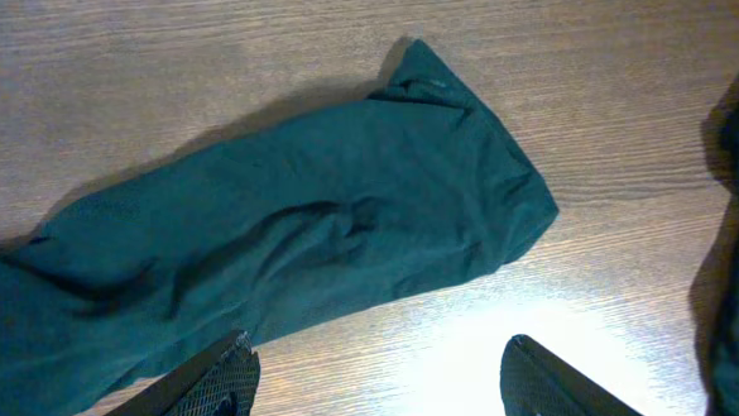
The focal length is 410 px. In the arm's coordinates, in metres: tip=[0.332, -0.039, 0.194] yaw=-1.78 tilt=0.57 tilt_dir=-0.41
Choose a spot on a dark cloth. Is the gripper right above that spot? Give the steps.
Dark cloth: at (339, 213)
Going straight down, the gripper lands at: (344, 288)
Gap right in the picture ≈ -0.006 m
Gap up in the picture ≈ 0.051 m
Picture right, in the arm's axes = (cos(yaw), sin(yaw)) = (cos(-1.78), sin(-1.78)) = (-0.208, -0.978)
Picture up, in the arm's axes = (-sin(yaw), cos(yaw)) = (0.978, -0.208)
Move = gap right × picture right + gap up × picture up = -0.006 × (-0.208, -0.978) + 0.051 × (0.978, -0.208) = (0.051, -0.005) m
New position = tip + move = (0.332, -0.039) + (0.051, -0.005) = (0.383, -0.044) m
Length of the move = √(0.051² + (-0.005)²) = 0.051 m
Lined up (within 0.02 m)? 0.051 ≥ 0.02, so no
